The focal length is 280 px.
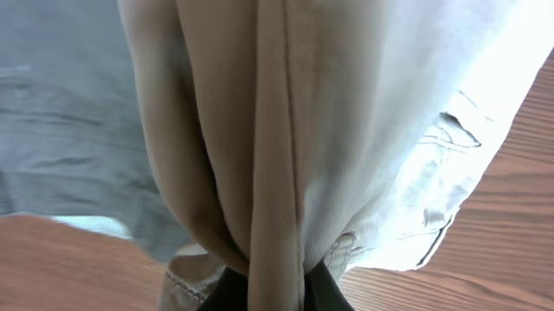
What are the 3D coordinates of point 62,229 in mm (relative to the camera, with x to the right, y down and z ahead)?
(-231, 79, 299)

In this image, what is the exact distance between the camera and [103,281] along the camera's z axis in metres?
0.31

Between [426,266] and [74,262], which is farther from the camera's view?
[74,262]

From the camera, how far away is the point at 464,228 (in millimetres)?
258

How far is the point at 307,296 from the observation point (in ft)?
0.20

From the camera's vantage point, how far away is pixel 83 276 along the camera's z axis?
31.2cm

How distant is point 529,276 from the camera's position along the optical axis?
0.26 meters

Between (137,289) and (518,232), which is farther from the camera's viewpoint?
(137,289)

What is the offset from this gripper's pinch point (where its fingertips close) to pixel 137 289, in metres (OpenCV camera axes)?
(-0.156, 0.115, 0.215)

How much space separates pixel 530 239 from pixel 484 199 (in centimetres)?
5.9

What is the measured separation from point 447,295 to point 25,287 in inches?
18.24

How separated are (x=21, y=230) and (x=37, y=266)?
46 mm

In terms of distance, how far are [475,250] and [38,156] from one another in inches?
16.58

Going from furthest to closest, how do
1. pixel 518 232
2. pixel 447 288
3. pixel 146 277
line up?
1. pixel 146 277
2. pixel 447 288
3. pixel 518 232

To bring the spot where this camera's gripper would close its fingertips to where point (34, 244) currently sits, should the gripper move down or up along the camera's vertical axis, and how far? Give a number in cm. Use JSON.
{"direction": "down", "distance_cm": 6.4}

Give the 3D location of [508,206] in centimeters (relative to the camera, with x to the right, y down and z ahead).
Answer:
(20.7, 4.6, 24.9)

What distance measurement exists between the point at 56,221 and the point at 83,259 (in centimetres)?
5.0

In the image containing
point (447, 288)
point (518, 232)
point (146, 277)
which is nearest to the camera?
point (518, 232)

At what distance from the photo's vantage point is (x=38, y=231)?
30.3 cm

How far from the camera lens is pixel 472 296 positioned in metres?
0.28

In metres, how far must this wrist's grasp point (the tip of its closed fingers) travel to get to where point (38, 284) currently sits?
0.37

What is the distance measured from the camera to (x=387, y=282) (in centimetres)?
27.9

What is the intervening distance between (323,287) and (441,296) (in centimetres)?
28.6

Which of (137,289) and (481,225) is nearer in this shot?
(481,225)

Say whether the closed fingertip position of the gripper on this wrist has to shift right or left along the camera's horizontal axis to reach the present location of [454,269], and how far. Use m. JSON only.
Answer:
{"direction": "right", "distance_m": 0.172}

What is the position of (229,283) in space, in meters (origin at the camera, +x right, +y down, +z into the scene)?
(-0.011, 0.029, 0.064)

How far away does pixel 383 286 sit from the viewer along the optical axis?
0.28 metres
